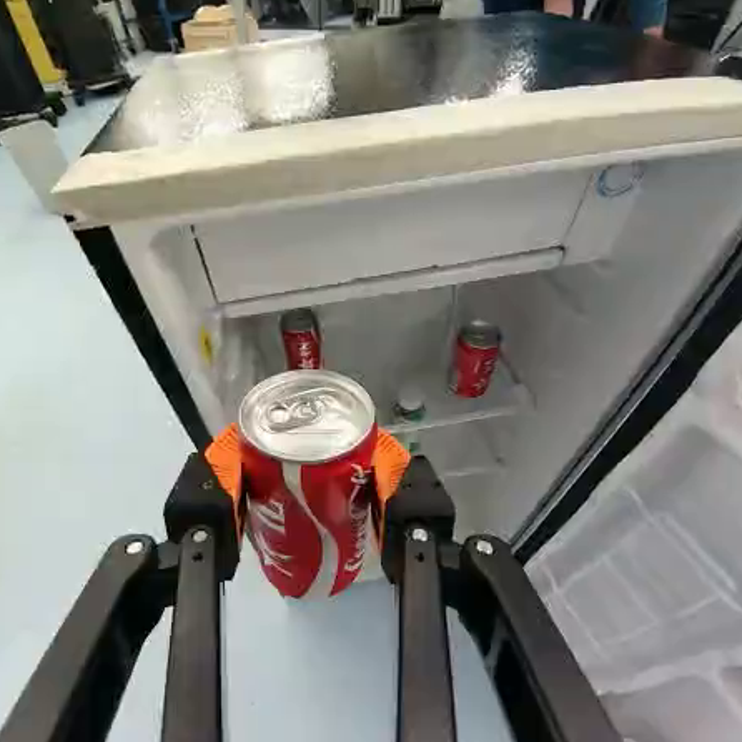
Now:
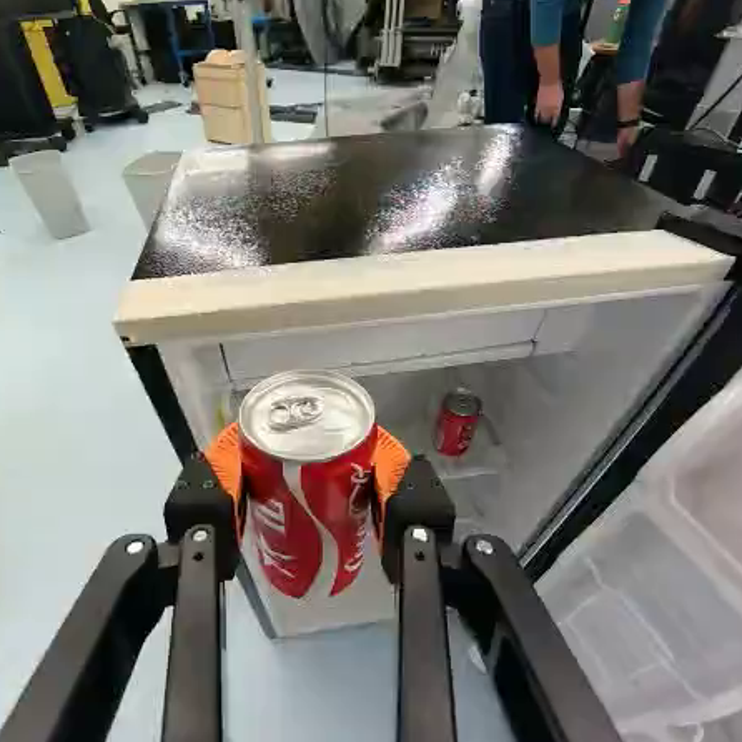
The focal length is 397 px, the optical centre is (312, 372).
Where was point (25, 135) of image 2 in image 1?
[16, 112]
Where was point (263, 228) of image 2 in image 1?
[248, 103]
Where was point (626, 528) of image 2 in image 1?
[678, 446]
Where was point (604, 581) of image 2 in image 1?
[650, 510]
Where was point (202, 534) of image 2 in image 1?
on the gripper
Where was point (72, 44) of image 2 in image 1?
[56, 13]
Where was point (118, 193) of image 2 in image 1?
hidden
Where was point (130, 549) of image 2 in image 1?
on the gripper
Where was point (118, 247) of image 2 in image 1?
hidden
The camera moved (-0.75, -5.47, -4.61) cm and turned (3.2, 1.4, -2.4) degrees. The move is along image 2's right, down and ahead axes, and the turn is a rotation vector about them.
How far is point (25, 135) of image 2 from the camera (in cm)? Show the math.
Match in image 1: (16, 112)
Lens distortion: small
With the camera's turn undone = (16, 112) rotated by (-3.2, -1.4, 2.4) degrees = (22, 126)
Shift in y = 126 − 135 = -9 px, too small to triangulate
Depth ≈ 339.4 cm
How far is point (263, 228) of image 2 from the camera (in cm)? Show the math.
Match in image 1: (248, 103)
Lens distortion: small
With the camera's turn undone = (248, 103) rotated by (-3.2, -1.4, 2.4) degrees = (251, 131)
Shift in y = 131 − 228 = -97 px
Pixels from centre = 131 − 372 = -241 px
Depth = (focal length × move down − pixels from centre × move ahead) ÷ shift = (397 × (-5.47) − (-241) × (-4.61)) ÷ (-97) = (-2171.59 − 1111.01) ÷ (-97) = -3282.6 ÷ (-97) = 33.8 cm
